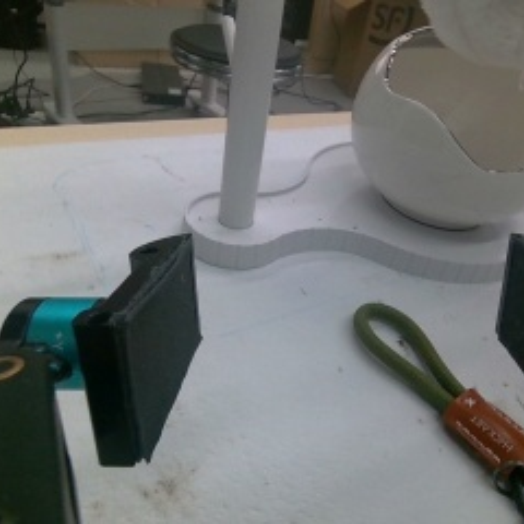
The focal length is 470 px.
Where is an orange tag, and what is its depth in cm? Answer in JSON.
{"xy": [503, 442], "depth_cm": 18.2}
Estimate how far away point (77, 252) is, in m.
0.241
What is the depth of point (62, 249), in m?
0.240
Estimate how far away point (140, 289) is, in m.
0.079
